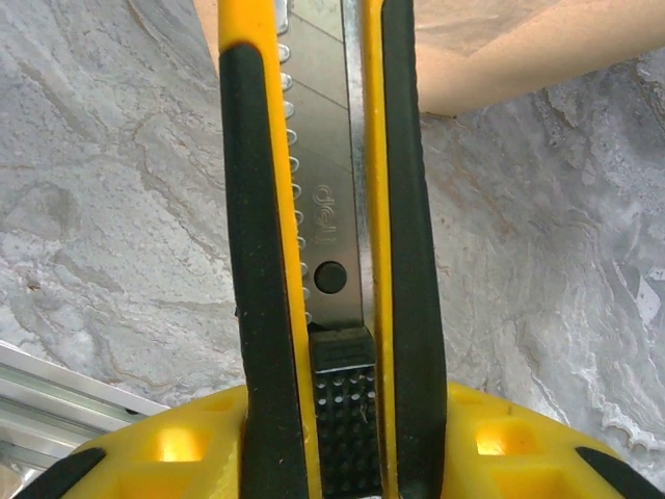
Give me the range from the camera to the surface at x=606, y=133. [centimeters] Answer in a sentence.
The camera sees the surface at x=606, y=133 at a depth of 26.7 centimeters.
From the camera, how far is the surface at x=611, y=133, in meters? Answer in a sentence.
The surface at x=611, y=133 lies at roughly 0.268 meters from the camera.
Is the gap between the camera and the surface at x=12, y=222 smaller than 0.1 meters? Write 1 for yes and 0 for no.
0
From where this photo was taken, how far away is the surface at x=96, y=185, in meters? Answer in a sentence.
Measured from the camera, the surface at x=96, y=185 is 0.207 meters away.
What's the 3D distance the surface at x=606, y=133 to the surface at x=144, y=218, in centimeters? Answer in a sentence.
A string stretched from the surface at x=606, y=133 to the surface at x=144, y=218 would measure 29.3 centimeters.
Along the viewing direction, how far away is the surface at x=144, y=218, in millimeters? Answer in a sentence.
The surface at x=144, y=218 lies at roughly 214 millimeters from the camera.
